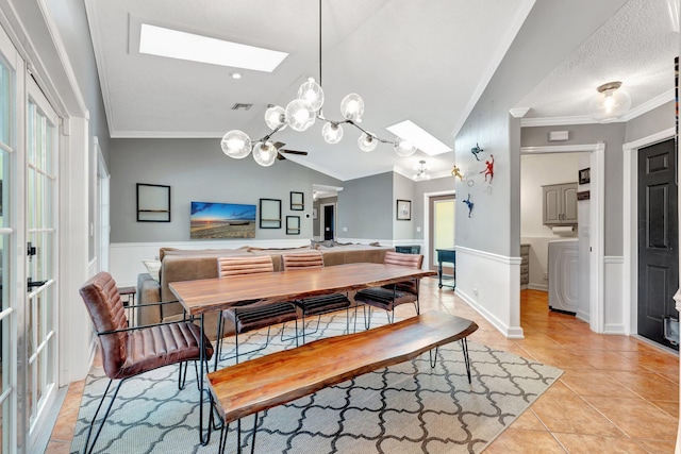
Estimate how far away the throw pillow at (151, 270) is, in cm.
310.7
